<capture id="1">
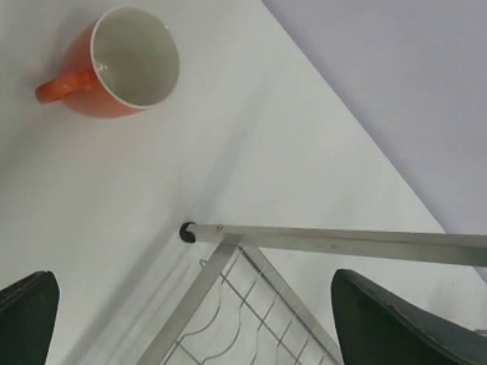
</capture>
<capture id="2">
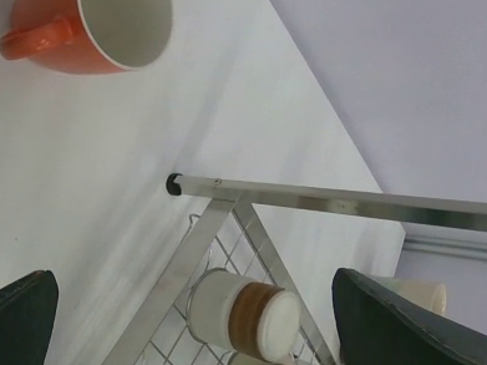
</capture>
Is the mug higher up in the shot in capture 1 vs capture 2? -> yes
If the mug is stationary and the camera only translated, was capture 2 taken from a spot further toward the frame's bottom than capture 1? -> no
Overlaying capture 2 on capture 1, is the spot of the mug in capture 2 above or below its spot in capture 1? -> below
